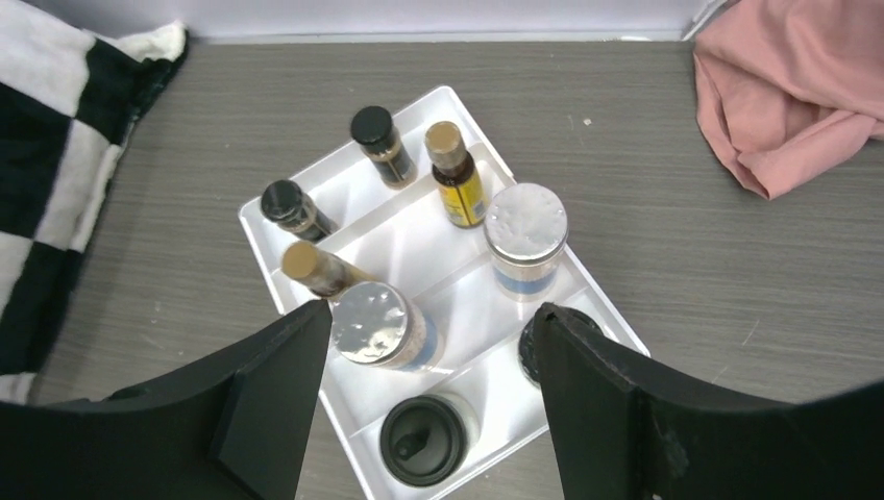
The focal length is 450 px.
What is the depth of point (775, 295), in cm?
40.4
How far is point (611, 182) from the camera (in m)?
0.462
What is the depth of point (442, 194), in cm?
40.5
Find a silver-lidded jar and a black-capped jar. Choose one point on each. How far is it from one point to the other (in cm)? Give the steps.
Silver-lidded jar: at (370, 324), depth ~ 31.0 cm
Black-capped jar: at (422, 443), depth ~ 31.4 cm
Offset in the image plane ~ 9.1 cm
Depth offset = 31.4 - 31.0 = 0.4 cm
Total distance = sqrt(offset in the image plane**2 + depth offset**2) = sqrt(9.1**2 + 0.4**2) = 9.1 cm
